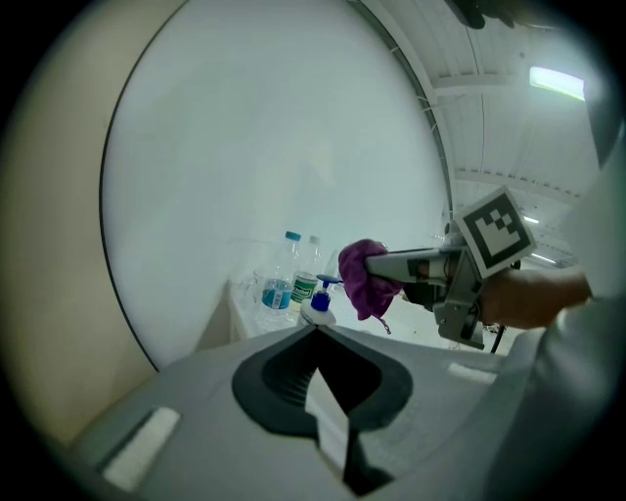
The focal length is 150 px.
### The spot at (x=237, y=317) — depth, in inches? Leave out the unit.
11.8

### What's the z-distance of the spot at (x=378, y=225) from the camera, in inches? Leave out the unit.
32.3

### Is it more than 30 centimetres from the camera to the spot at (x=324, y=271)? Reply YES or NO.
YES

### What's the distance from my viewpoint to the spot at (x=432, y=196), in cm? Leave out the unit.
159.4

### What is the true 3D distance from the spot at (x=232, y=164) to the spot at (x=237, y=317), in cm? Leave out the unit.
38.2

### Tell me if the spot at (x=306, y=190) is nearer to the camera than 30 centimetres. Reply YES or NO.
NO

